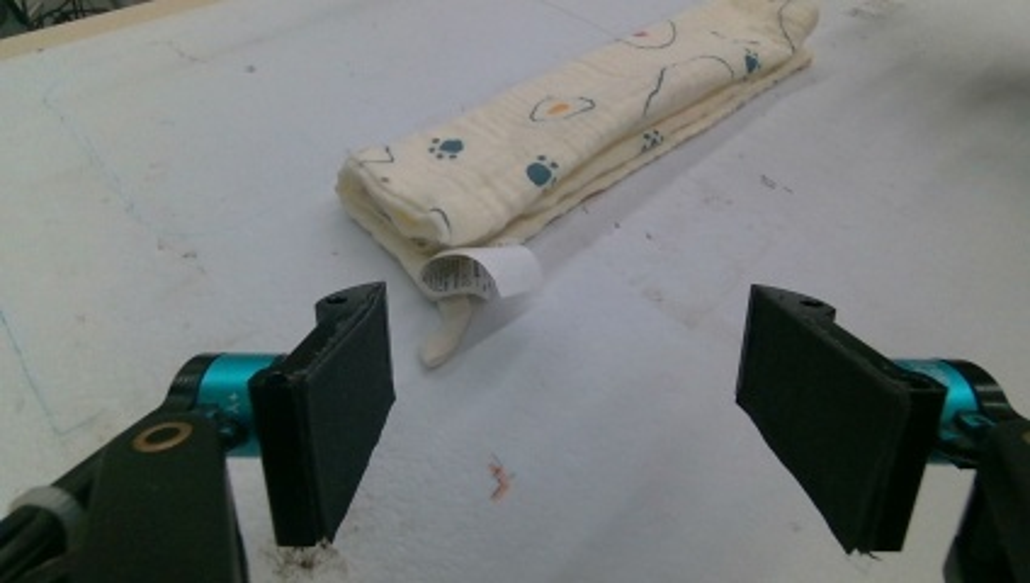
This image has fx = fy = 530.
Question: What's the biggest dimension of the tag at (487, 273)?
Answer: Roughly 4.3 cm at its longest.

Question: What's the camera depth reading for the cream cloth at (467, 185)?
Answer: Around 20.0 cm.

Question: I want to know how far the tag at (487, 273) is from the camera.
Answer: It's about 18.4 cm away.

